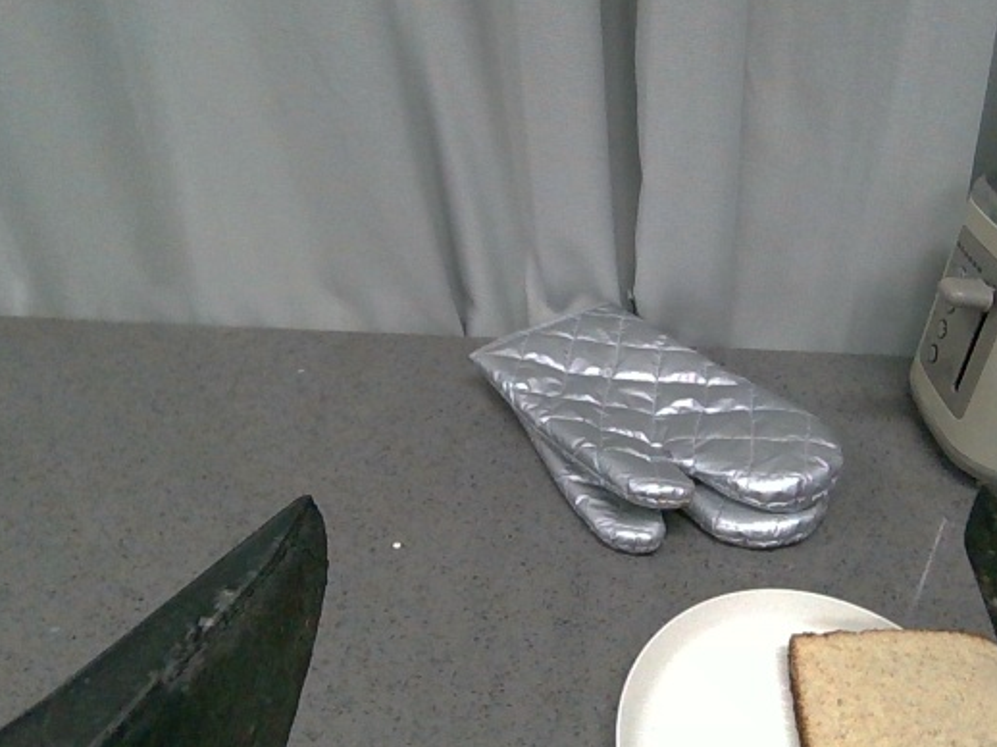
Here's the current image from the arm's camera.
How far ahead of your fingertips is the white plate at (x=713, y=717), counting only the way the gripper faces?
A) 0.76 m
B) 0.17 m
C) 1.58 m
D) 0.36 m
B
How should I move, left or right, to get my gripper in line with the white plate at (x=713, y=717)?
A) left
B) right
B
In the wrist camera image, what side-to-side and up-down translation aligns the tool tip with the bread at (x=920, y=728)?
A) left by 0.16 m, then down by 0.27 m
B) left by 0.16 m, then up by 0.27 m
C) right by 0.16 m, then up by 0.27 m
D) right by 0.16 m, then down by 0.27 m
D
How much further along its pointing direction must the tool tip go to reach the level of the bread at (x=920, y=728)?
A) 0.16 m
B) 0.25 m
A
